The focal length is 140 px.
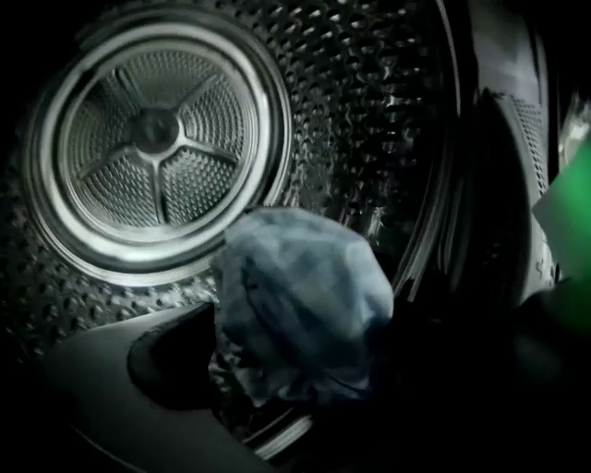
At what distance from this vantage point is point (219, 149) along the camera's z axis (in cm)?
23.9

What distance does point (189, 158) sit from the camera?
214 millimetres

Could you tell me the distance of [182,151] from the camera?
0.198 metres

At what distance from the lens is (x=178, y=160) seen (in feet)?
0.662

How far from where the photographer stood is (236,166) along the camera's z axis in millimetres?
275

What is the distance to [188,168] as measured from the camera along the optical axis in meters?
0.221

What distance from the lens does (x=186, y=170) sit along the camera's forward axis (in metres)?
0.221

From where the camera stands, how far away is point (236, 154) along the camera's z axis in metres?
0.264

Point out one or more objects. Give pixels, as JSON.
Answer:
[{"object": "bunched blue checked cloth", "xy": [300, 297]}]
